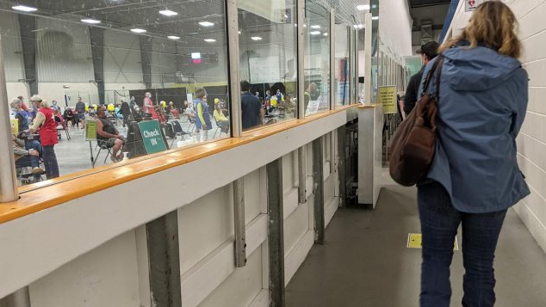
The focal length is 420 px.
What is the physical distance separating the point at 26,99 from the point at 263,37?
1.46 m

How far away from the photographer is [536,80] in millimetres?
3384

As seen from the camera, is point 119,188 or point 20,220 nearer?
point 20,220

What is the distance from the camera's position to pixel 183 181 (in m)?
1.30

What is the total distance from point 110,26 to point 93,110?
0.96 ft

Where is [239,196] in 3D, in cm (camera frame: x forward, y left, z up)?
(189, 15, -19)

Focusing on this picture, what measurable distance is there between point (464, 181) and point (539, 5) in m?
2.45

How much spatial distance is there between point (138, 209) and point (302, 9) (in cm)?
205

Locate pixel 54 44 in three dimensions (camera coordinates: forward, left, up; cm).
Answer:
(134, 69, 35)

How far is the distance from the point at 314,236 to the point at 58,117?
2380 mm

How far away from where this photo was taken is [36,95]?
129cm

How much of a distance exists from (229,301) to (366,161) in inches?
107

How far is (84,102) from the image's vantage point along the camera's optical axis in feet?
4.78

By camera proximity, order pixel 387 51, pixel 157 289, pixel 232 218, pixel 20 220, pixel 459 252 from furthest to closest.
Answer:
pixel 387 51 > pixel 459 252 > pixel 232 218 > pixel 157 289 > pixel 20 220

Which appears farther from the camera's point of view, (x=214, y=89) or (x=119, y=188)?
(x=214, y=89)

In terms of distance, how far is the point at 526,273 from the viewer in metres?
2.78

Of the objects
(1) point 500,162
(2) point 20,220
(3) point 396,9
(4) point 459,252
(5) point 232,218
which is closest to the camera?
(2) point 20,220

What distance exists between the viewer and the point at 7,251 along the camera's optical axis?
29.1 inches

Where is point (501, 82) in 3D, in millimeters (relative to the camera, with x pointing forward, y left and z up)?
(1595, -853, 263)

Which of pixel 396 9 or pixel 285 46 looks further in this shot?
pixel 396 9

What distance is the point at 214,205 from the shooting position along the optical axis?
5.95ft

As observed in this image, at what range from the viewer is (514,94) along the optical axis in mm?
1640

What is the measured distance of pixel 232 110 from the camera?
6.19 feet
